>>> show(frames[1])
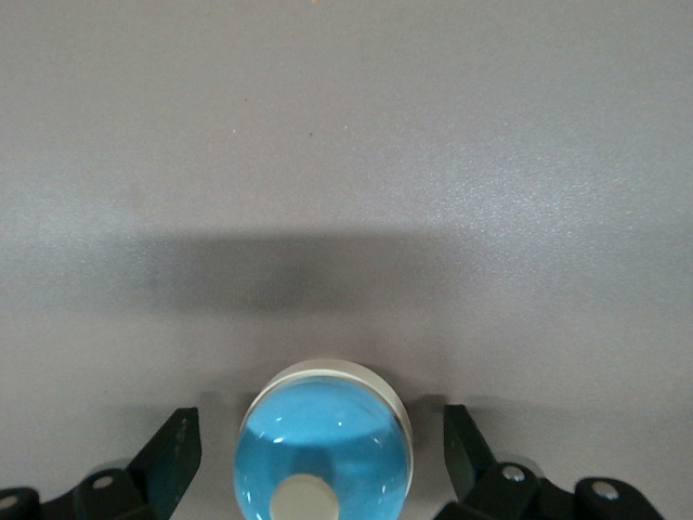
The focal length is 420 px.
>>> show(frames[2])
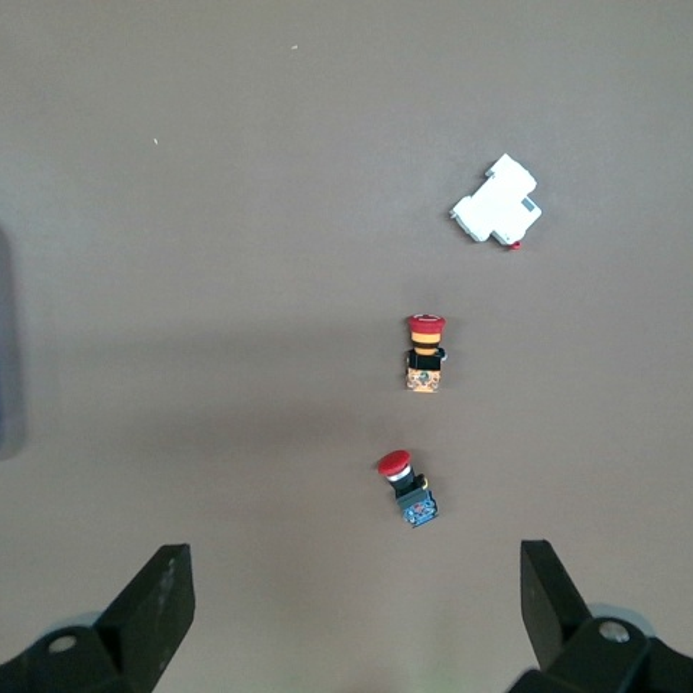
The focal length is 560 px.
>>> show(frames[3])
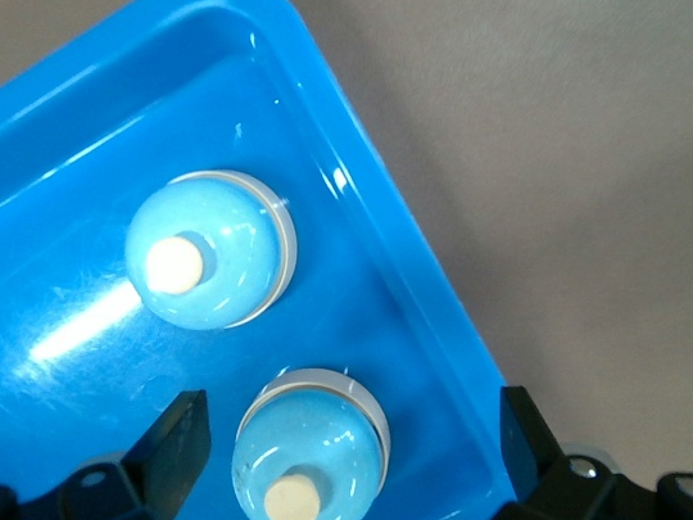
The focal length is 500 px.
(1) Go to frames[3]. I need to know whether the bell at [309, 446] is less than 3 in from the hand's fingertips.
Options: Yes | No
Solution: Yes
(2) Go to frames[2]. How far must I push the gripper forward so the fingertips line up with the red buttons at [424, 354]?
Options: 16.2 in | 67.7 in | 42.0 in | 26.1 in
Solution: 16.2 in
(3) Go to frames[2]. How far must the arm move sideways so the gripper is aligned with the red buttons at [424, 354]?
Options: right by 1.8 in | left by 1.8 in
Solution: right by 1.8 in
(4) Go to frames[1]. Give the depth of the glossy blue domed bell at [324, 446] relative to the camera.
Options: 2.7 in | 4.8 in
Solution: 4.8 in
